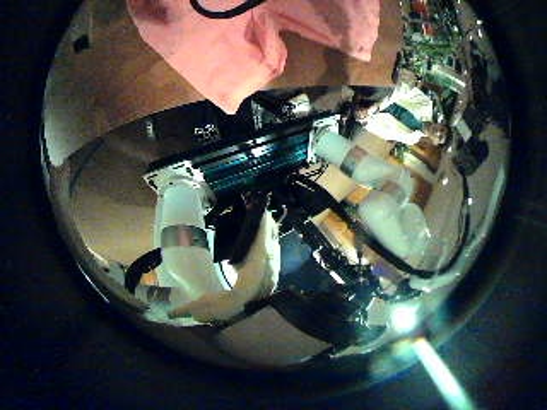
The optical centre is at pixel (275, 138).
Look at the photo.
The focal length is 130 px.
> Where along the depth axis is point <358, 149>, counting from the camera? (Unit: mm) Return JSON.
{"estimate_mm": 319}
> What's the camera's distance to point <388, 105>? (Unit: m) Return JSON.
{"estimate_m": 0.778}
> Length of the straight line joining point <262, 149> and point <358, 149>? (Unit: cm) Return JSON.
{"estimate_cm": 26.3}
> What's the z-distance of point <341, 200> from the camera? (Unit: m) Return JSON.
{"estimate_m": 3.910}
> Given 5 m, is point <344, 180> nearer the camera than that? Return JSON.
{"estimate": true}
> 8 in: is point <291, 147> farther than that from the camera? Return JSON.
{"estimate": true}
